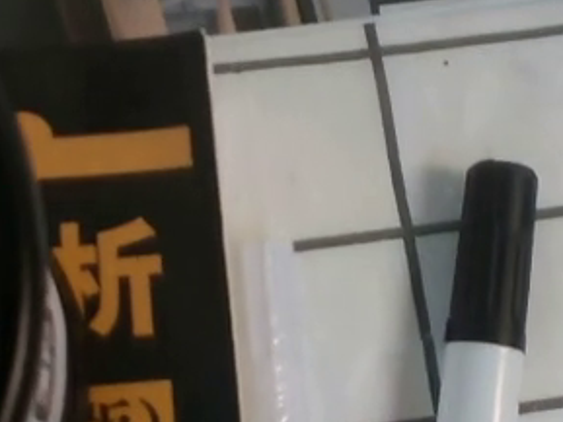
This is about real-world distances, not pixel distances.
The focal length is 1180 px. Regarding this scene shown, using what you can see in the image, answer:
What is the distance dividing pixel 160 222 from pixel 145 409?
0.106 feet

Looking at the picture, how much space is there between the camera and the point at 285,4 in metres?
0.255

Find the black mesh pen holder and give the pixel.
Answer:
[0, 228]

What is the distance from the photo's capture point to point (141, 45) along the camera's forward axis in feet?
0.697

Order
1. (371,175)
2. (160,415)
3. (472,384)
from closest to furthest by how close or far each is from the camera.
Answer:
1. (160,415)
2. (472,384)
3. (371,175)

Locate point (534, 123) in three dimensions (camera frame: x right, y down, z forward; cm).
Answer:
(5.4, -1.9, 25.3)

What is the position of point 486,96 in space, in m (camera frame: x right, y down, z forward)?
(0.044, -0.025, 0.254)

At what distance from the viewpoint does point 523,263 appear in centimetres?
23.3

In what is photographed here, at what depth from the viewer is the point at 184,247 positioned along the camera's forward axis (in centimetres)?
20.7

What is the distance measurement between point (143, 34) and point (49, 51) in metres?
0.041

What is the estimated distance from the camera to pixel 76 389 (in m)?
0.194

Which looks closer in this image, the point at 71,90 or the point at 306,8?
the point at 71,90

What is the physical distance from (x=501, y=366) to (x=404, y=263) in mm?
31

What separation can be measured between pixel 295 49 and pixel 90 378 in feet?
0.290

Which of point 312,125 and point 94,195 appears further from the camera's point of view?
point 312,125

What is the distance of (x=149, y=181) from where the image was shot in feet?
0.684

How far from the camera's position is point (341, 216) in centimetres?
24.5

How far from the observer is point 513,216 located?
23.4 centimetres
